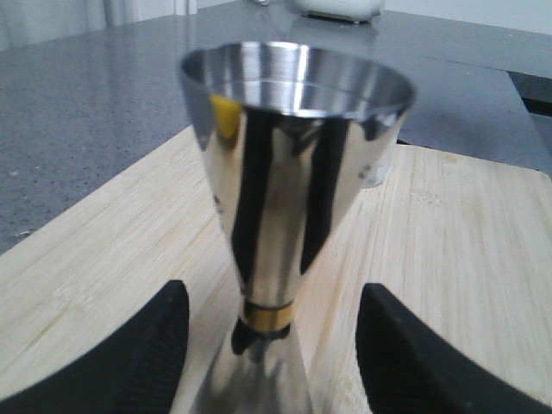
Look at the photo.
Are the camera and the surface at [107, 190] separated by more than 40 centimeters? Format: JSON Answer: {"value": false}
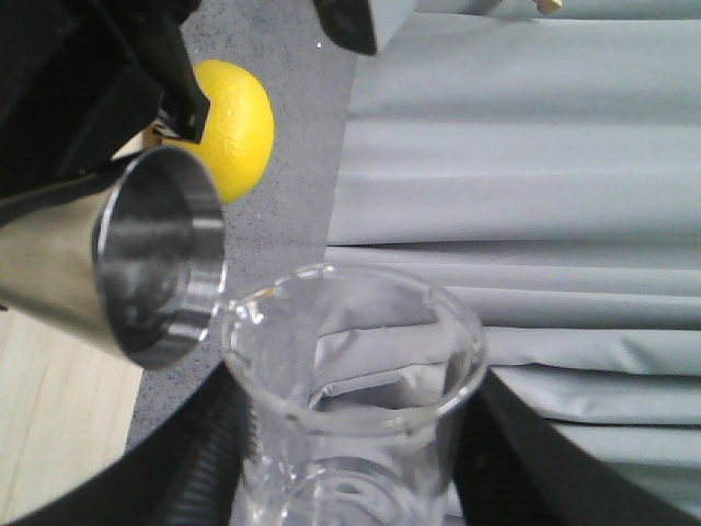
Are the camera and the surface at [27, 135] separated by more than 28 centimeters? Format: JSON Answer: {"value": false}
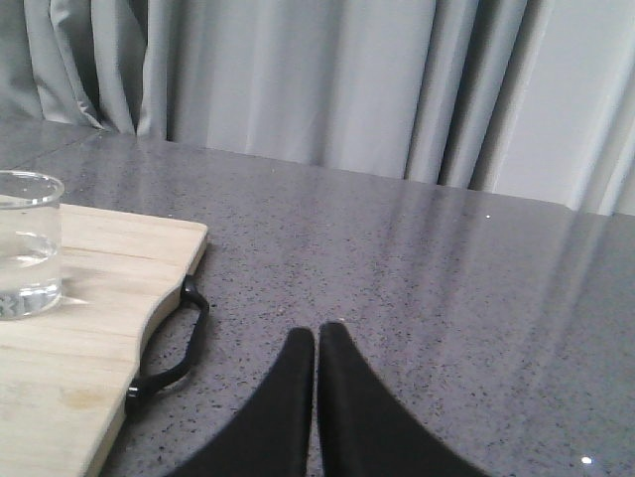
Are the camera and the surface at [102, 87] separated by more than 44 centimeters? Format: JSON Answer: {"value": true}
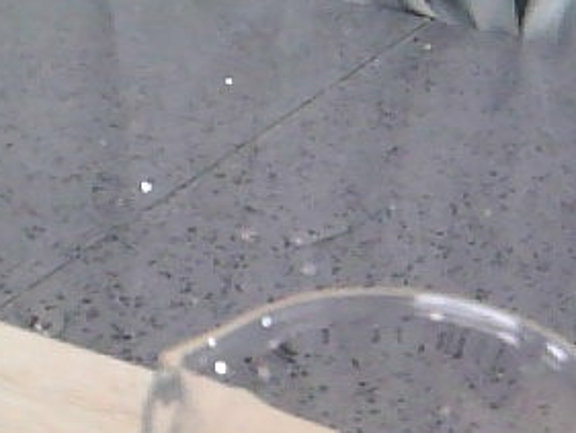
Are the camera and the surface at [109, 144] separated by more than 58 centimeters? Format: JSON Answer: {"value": false}
